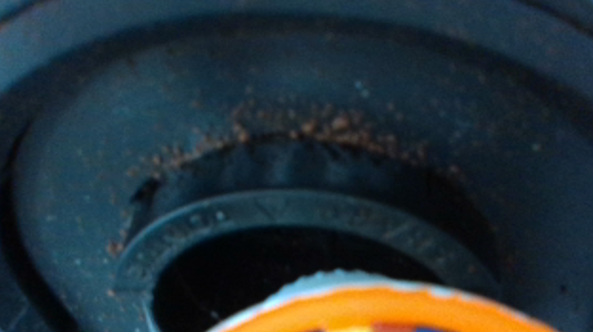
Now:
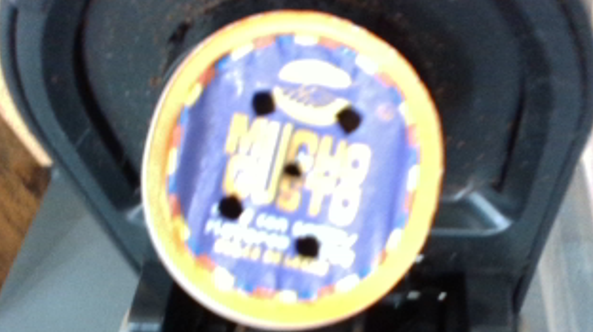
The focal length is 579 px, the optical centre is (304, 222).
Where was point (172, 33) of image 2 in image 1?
[135, 190]
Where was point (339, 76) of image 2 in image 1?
moved
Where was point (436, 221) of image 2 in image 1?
out of view
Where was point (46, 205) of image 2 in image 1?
hidden
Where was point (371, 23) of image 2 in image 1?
[414, 180]
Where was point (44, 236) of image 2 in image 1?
out of view
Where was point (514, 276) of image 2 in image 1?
out of view
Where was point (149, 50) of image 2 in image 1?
[104, 211]
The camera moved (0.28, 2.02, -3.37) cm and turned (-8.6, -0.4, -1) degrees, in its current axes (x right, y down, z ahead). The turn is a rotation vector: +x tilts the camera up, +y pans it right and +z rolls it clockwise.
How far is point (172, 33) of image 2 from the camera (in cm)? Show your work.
Same point in image 1: (135, 190)
Lens distortion: small
Corrected for the turn = (135, 190) rotated by (8.6, 0.4, 1) degrees = (137, 99)
Parallax in y = 99 - 33 = 66 px
Pixels from centre = 99 - 222 = -123 px
Depth = (focal length * move down - pixels from centre * move ahead) / parallax = (579 * 2.02 - (-123) * (-3.37)) / 66 = (1169.58 - 414.51) / 66 = 755.07 / 66 = 11.4 cm
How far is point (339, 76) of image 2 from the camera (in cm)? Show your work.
Same point in image 1: it moved, so can't triangulate
Estimated depth ~ 9.7 cm
